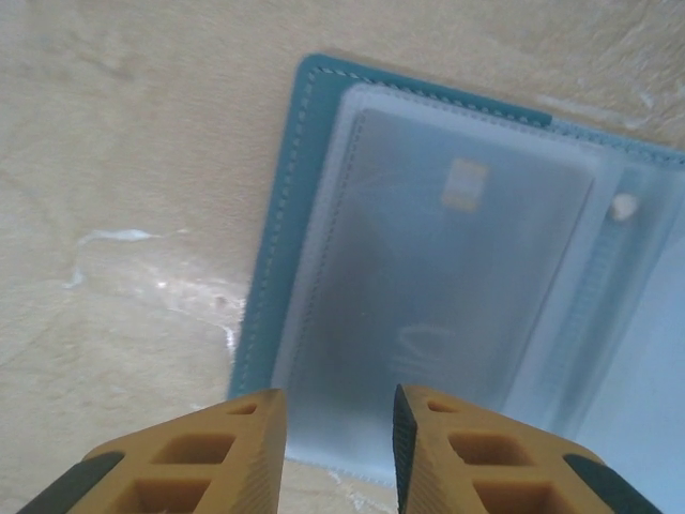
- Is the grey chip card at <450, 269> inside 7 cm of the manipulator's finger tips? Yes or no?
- Yes
